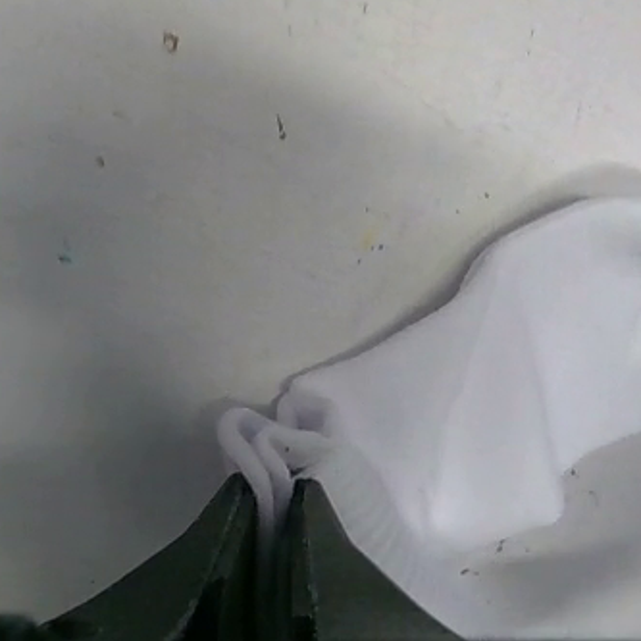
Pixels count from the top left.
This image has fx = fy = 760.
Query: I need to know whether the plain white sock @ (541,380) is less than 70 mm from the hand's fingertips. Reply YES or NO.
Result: NO
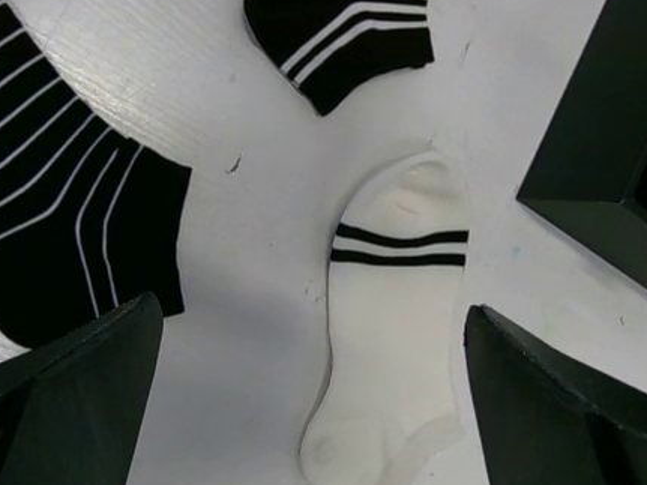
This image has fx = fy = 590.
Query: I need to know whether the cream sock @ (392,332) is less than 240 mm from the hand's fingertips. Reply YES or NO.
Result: YES
